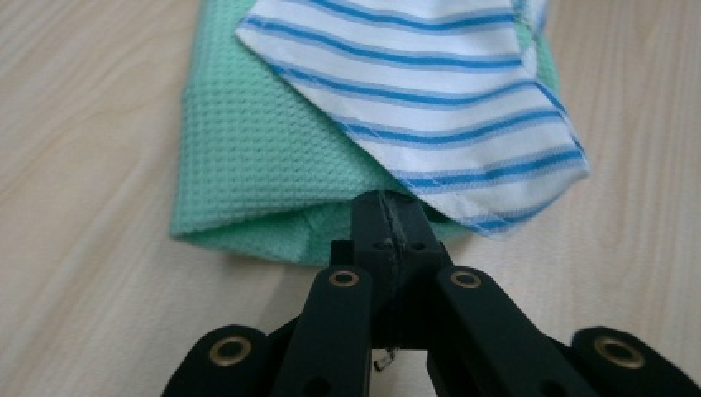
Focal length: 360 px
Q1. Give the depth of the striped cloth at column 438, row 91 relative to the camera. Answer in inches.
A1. 3.9 in.

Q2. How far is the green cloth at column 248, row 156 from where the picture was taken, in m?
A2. 0.086 m.

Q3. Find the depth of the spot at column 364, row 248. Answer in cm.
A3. 7.5 cm.

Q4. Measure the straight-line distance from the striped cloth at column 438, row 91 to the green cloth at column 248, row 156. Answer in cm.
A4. 5.5 cm.

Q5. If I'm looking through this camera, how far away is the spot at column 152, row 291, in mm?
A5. 104 mm.

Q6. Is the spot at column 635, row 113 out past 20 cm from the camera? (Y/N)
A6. N.

